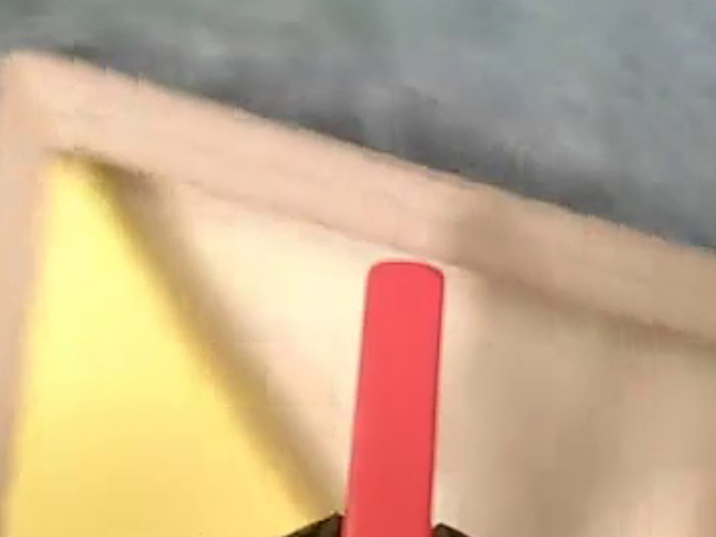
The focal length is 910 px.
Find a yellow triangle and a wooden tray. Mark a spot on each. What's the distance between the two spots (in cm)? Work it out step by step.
Yellow triangle: pixel (149, 485), depth ≈ 14.2 cm
Wooden tray: pixel (648, 391), depth ≈ 13.6 cm
Offset across the image ≈ 7.8 cm
Depth offset = 14.2 − 13.6 = 0.6 cm
Straight-line distance = √(offset across the image² + depth offset²) = √(7.8² + 0.6²) = 7.8 cm
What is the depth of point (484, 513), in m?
0.144
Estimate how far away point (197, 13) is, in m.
0.124
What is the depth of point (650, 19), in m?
0.122
